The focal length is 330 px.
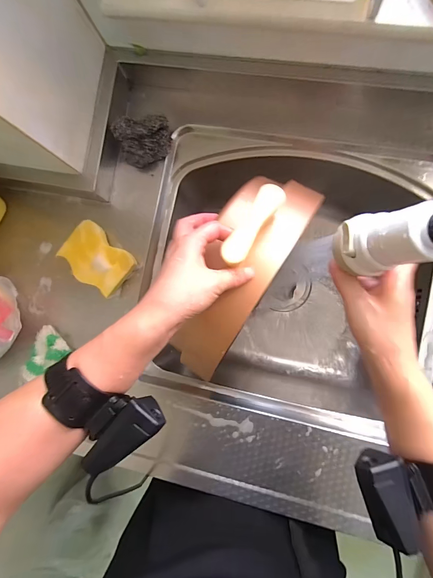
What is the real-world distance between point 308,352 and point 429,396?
0.39 metres

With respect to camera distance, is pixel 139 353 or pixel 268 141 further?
pixel 268 141

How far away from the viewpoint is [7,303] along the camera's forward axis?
1.603 ft

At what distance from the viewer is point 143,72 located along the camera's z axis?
0.52 metres

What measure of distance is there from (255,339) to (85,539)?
98.1 cm

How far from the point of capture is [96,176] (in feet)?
1.53

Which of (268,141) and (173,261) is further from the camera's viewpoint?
(268,141)

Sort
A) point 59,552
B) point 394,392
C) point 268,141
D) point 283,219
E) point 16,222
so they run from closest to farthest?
point 394,392 → point 283,219 → point 268,141 → point 16,222 → point 59,552

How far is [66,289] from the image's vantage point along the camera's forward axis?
0.53 metres

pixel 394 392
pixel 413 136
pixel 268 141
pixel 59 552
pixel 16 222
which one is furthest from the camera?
pixel 59 552

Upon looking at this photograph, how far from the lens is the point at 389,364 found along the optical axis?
26.9 cm

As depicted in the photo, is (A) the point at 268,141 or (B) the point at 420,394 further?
(A) the point at 268,141

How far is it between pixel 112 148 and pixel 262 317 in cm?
40.8

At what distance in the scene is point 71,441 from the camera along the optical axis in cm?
26.4

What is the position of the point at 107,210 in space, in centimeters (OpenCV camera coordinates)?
(-17.5, -12.6, 52.6)

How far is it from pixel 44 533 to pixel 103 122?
1.18 metres

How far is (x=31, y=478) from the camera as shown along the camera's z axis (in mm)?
251

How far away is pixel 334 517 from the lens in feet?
1.45

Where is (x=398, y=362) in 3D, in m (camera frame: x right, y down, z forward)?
(0.148, 0.060, 0.267)

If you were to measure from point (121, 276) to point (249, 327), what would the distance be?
294 millimetres

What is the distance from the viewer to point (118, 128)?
1.479ft

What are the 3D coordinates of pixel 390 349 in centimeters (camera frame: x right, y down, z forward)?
(14.2, 5.0, 26.8)

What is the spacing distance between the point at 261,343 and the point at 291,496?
276 millimetres
